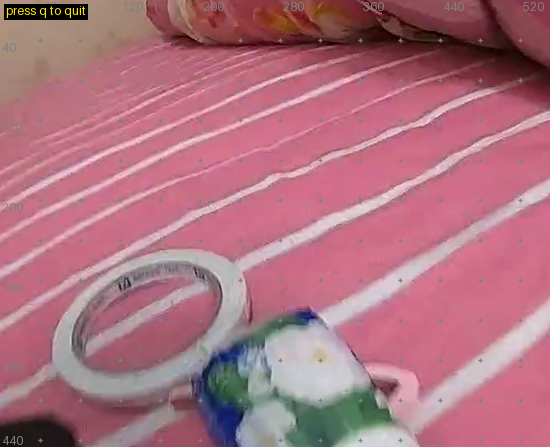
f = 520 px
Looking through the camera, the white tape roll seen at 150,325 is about 9.8 inches away.
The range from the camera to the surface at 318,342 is 6.3 inches.
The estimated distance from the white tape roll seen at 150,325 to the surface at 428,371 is 5.4 inches.
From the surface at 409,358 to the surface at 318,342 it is 2.1 inches.
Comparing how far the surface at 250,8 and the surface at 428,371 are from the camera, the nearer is the surface at 428,371.
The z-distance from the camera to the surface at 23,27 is 50.4 inches.
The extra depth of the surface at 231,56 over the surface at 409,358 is 20.7 inches.
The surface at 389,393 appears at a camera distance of 7.1 inches.
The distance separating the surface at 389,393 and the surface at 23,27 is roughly 58.5 inches.
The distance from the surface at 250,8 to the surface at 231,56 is 3.3 inches.
